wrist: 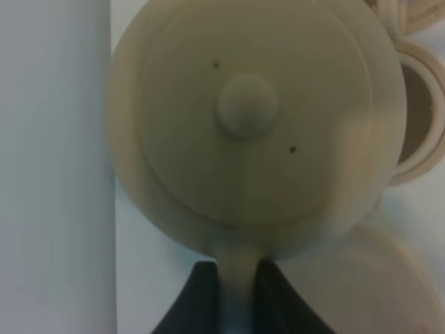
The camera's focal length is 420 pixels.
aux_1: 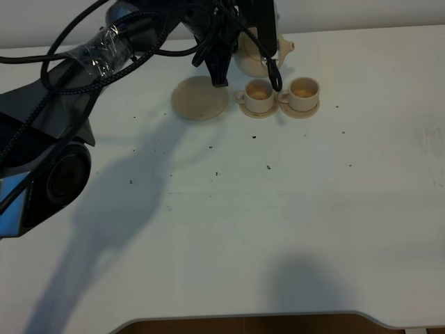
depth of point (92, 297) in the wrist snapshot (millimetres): 309
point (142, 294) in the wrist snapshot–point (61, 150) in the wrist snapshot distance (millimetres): 117
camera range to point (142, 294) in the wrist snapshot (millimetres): 301
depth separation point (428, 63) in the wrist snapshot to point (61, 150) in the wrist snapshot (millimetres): 93
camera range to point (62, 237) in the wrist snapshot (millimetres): 309
